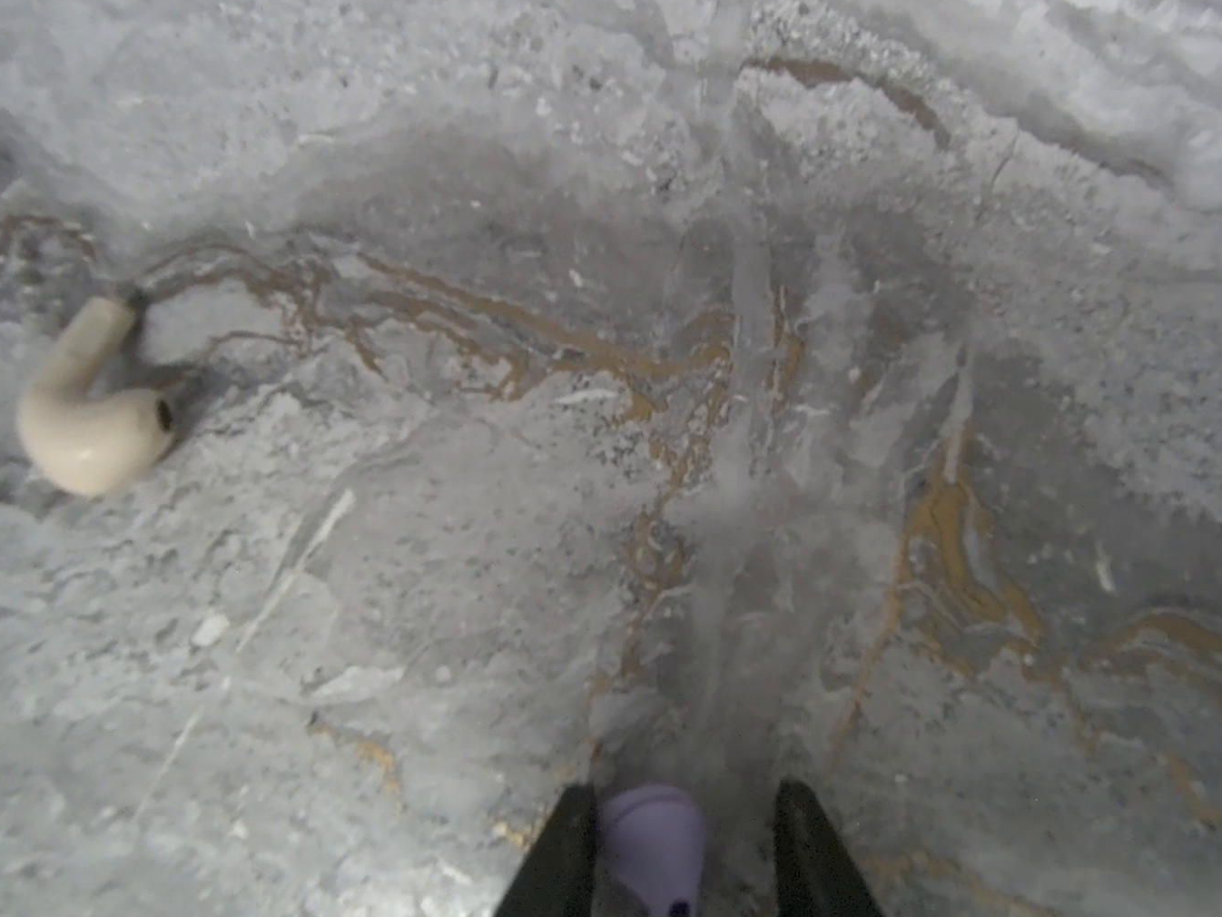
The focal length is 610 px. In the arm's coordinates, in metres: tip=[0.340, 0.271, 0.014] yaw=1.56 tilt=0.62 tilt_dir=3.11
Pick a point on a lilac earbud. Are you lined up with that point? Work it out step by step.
Lilac earbud: at (651, 820)
Going straight down, the gripper lands at: (698, 822)
Gap right in the image ≈ -0.007 m
Gap up in the image ≈ 0.001 m
Image right, in the arm's axes = (cos(yaw), sin(yaw)) = (cos(1.56), sin(1.56)) = (0.011, 1.000)
Image up, in the arm's axes = (-sin(yaw), cos(yaw)) = (-1.000, 0.011)
Move = gap right × image right + gap up × image up = -0.007 × (0.011, 1.000) + 0.001 × (-1.000, 0.011) = (-0.001, -0.007) m
New position = tip + move = (0.340, 0.271) + (-0.001, -0.007) = (0.339, 0.264) m
Length of the move = √((-0.001)² + (-0.007)²) = 0.007 m
Lined up (within 0.02 m)? 0.007 < 0.02, so yes
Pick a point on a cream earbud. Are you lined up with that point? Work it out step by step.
Cream earbud: at (94, 441)
Going straight down, the gripper lands at: (698, 822)
Gap right in the image ≈ -0.094 m
Gap up in the image ≈ 0.054 m
Image right, in the arm's axes = (cos(yaw), sin(yaw)) = (cos(1.56), sin(1.56)) = (0.011, 1.000)
Image up, in the arm's axes = (-sin(yaw), cos(yaw)) = (-1.000, 0.011)
Move = gap right × image right + gap up × image up = -0.094 × (0.011, 1.000) + 0.054 × (-1.000, 0.011) = (-0.055, -0.093) m
New position = tip + move = (0.340, 0.271) + (-0.055, -0.093) = (0.285, 0.178) m
Length of the move = √((-0.055)² + (-0.093)²) = 0.108 m
Lined up (within 0.02 m)? 0.108 ≥ 0.02, so no
